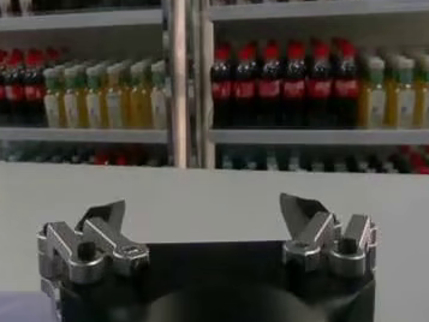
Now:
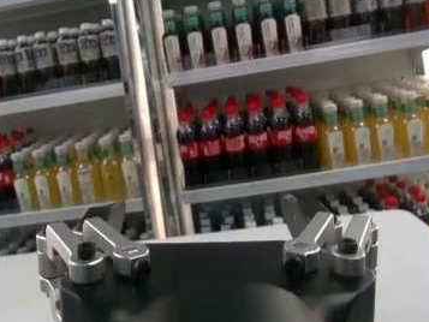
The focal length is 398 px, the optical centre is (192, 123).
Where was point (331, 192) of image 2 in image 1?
[360, 153]
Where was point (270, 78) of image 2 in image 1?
[317, 24]
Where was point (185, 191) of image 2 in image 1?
[211, 130]
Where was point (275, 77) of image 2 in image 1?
[323, 24]
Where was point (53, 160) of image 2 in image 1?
[84, 81]
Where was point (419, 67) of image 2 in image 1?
out of view
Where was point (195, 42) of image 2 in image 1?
out of view
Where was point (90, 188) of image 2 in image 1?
[118, 113]
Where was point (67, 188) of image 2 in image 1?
[95, 110]
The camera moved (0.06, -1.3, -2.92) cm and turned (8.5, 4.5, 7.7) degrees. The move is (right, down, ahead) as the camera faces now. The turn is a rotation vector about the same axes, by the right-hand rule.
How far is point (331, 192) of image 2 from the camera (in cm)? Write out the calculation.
In image 1: (360, 153)
Lens distortion: small
Without the rotation = (360, 153) rotated by (-8.5, -4.5, -7.7) degrees = (333, 191)
Disparity in x = 333 − 331 = 2 px, too small to triangulate
Estimated depth ≈ 137.0 cm
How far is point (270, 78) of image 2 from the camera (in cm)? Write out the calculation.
In image 1: (317, 24)
Lens distortion: small
Without the rotation = (317, 24) rotated by (-8.5, -4.5, -7.7) degrees = (271, 73)
Disparity in y = 73 − 78 = -5 px, too small to triangulate
Estimated depth ≈ 148.6 cm
